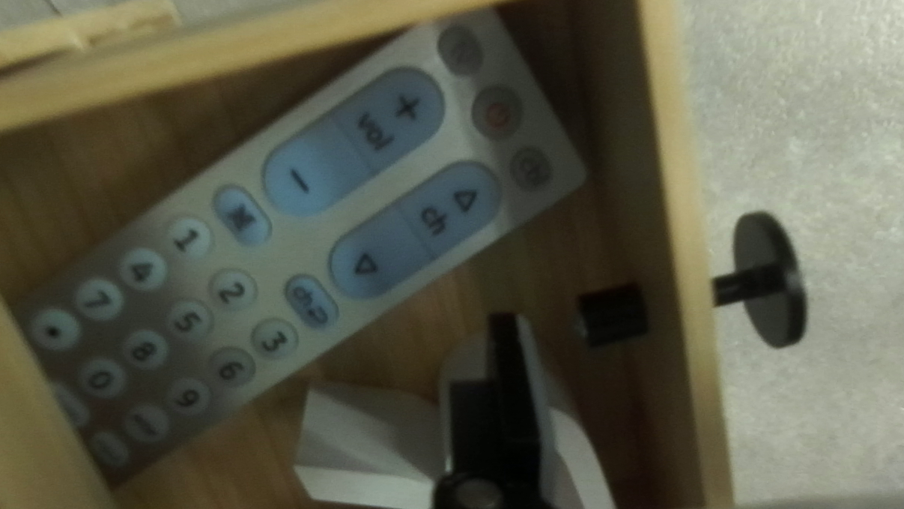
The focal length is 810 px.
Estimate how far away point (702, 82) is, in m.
0.273
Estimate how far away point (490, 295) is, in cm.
20.3
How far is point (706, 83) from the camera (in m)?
0.273
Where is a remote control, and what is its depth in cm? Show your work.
Pixel: (332, 187)
Edges: (237, 148), (356, 330)
Size in the image = √((356 − 237)² + (330 − 148)²) = 217 px
True size ≈ 4.8 cm
Distance = focal length × true size / size in the image = 810 × 4.8 / 217 = 17.9 cm
